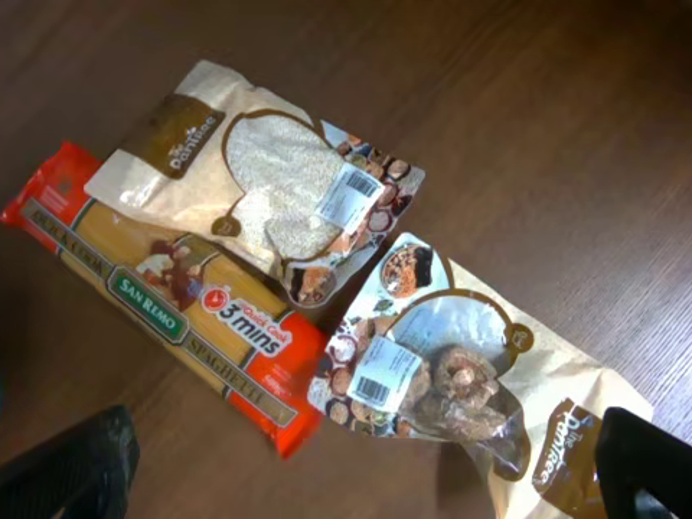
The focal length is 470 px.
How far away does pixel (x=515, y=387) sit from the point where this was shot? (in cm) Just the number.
33.0

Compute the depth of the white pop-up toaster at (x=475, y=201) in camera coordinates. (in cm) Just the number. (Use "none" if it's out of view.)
none

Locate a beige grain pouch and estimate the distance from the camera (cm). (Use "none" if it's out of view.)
(x=264, y=182), 37.8 centimeters

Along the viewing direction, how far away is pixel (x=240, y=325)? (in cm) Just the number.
35.6

